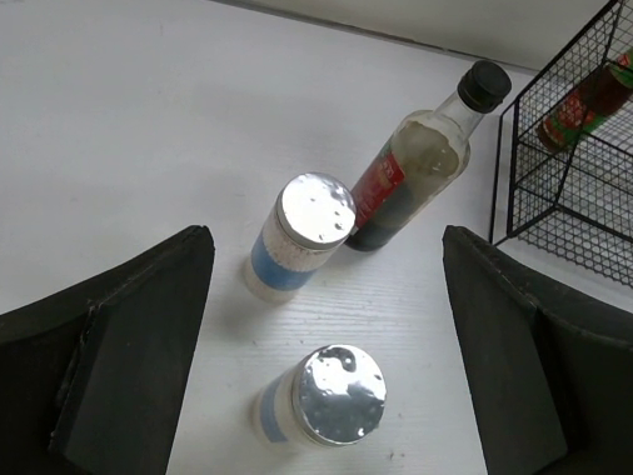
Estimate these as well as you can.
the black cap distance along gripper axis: 17 centimeters
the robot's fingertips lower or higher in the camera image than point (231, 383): higher
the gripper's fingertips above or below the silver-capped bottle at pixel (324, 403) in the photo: above
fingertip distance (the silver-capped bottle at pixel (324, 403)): 17 centimeters
